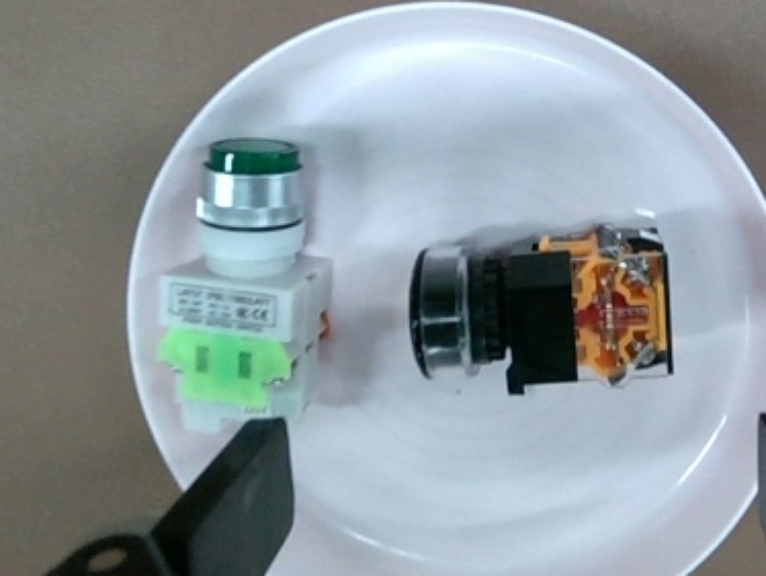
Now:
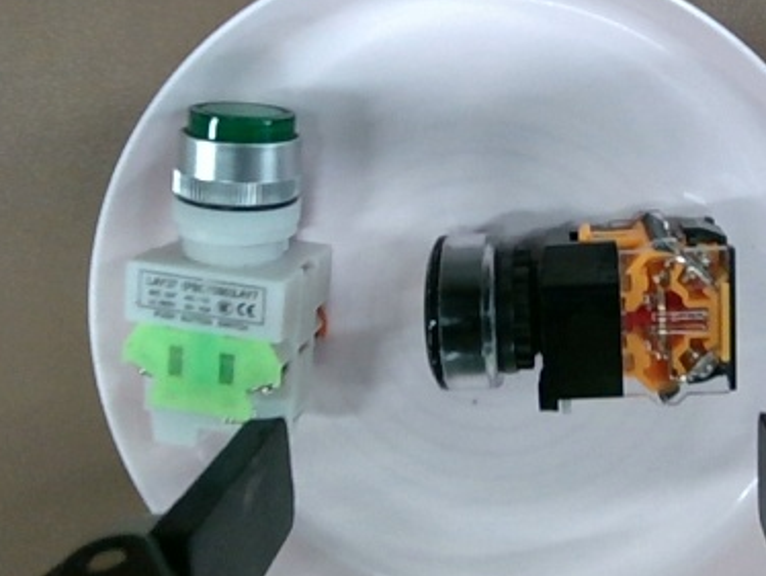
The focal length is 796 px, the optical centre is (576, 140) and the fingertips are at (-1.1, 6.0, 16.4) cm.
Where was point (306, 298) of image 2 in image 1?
[310, 304]
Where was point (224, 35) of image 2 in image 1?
[238, 83]
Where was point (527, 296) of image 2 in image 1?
[495, 298]
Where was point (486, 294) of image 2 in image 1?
[460, 297]
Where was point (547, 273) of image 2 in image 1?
[512, 279]
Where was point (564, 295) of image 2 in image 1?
[525, 297]
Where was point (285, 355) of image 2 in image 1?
[294, 352]
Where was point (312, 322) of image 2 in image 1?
[316, 325]
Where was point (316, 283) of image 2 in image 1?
[319, 291]
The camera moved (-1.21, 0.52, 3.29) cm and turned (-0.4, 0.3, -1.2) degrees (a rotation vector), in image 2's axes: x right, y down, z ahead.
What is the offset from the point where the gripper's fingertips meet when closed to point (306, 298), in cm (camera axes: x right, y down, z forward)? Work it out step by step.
In image 1: (310, 304)
Lens distortion: small
With the camera's turn undone = (310, 304) rotated by (0.4, -0.3, 1.2) degrees = (302, 293)
Shift in y = 293 - 298 = -5 px, too small to triangulate
Depth: about 18.8 cm
Right of the camera = (x - centre x) * depth / focal length = (306 - 576) * 18.8 / 796 = -6.4 cm
Down from the camera = (y - centre y) * depth / focal length = (298 - 140) * 18.8 / 796 = 3.7 cm
From the fingertips = (right, down, depth) - fingertips = (-6.4, 3.7, 18.8) - (-1.1, 6.0, 16.4) = (-5.3, -2.3, 2.4) cm
Would closing now pinch that exact spot? no
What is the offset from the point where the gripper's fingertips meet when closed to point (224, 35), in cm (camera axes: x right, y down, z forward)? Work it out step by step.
In image 1: (238, 83)
Lens distortion: small
With the camera's turn undone = (238, 83) rotated by (0.4, -0.3, 1.2) degrees = (234, 70)
Shift in y = 70 - 35 = 35 px
Pixels from centre = 70 - 140 = -70 px
Depth = (focal length * move down - pixels from centre * move ahead) / shift = (796 * 0.52 - (-70) * 3.29) / 35 = (413.92 - (-230.3)) / 35 = 644.22 / 35 = 18.4 cm
Right of the camera = (x - centre x) * depth / focal length = (224 - 576) * 18.4 / 796 = -8.1 cm
Down from the camera = (y - centre y) * depth / focal length = (35 - 140) * 18.4 / 796 = -2.4 cm
From the fingertips = (right, down, depth) - fingertips = (-8.1, -2.4, 18.4) - (-1.1, 6.0, 16.4) = (-7.0, -8.4, 2.0) cm
Would closing now pinch that exact spot? no
